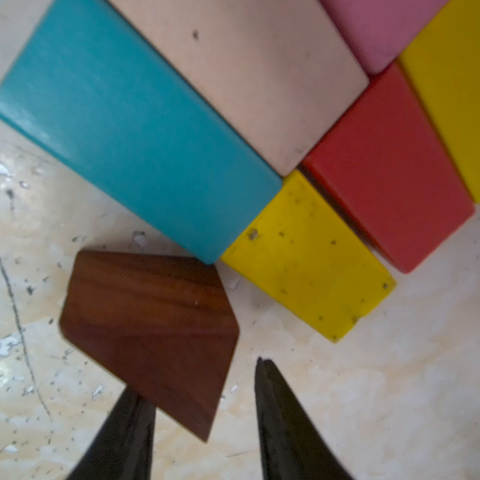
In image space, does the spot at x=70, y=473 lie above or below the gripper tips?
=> below
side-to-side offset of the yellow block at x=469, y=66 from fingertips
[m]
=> 0.069m to the right
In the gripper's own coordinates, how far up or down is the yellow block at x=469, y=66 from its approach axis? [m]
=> 0.083m up
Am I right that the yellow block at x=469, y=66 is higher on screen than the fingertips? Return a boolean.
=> true
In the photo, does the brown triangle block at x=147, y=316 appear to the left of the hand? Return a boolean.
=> true
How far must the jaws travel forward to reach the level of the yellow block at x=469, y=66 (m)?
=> 0.024m
